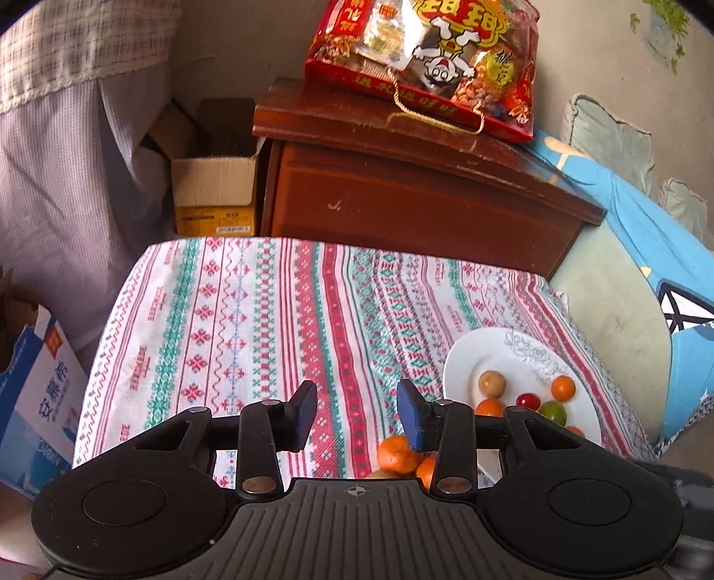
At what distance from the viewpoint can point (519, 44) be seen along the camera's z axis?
380mm

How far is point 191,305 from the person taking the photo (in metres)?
0.287

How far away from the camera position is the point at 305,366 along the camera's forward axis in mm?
275

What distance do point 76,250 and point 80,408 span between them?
25.0 centimetres

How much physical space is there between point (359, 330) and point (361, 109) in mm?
262

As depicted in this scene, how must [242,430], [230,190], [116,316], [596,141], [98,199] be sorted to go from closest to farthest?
1. [242,430]
2. [116,316]
3. [98,199]
4. [230,190]
5. [596,141]

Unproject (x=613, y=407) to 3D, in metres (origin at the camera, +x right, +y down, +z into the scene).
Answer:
(0.326, 0.127, 0.321)

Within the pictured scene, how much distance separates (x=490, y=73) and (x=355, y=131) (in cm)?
33.2

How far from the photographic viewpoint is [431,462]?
21.1cm

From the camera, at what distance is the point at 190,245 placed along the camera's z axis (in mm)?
322

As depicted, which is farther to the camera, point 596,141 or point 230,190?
point 596,141

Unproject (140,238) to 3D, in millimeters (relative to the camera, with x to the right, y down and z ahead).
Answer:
(-325, -104, 411)

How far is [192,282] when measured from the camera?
0.306m

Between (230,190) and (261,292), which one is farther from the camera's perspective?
(230,190)

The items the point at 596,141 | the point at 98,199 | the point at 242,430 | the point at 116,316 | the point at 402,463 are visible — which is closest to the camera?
the point at 242,430

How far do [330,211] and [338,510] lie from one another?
13.08 inches

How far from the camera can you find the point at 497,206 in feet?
1.238

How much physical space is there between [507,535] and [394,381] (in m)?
0.242

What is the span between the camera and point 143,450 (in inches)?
2.52

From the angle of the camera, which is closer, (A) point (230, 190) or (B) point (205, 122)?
(A) point (230, 190)

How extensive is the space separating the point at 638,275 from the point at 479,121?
0.348m

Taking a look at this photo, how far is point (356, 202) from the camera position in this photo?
348mm

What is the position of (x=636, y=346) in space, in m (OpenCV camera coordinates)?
(0.384, 0.053, 0.342)
